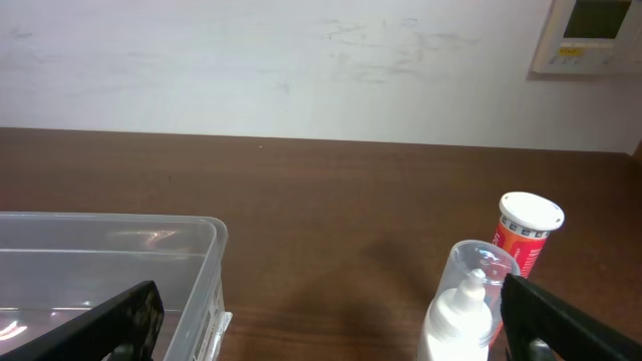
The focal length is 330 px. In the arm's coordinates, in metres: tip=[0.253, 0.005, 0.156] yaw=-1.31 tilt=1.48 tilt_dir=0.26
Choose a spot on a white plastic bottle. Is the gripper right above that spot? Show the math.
White plastic bottle: at (457, 322)
Where the gripper would land: below the image
Gap right in the image ≈ 0.070 m
Gap up in the image ≈ 0.039 m
Image right, in the arm's axes = (cos(yaw), sin(yaw)) = (cos(-1.31), sin(-1.31)) = (0.258, -0.966)
Image up, in the arm's axes = (-sin(yaw), cos(yaw)) = (0.966, 0.258)
Move = gap right × image right + gap up × image up = 0.070 × (0.258, -0.966) + 0.039 × (0.966, 0.258) = (0.056, -0.058) m
Goal = tip + move = (0.253, 0.005) + (0.056, -0.058) = (0.309, -0.053) m
Distance to move = √(0.056² + (-0.058)²) = 0.081 m
Lined up (within 0.02 m)? 0.081 ≥ 0.02, so no
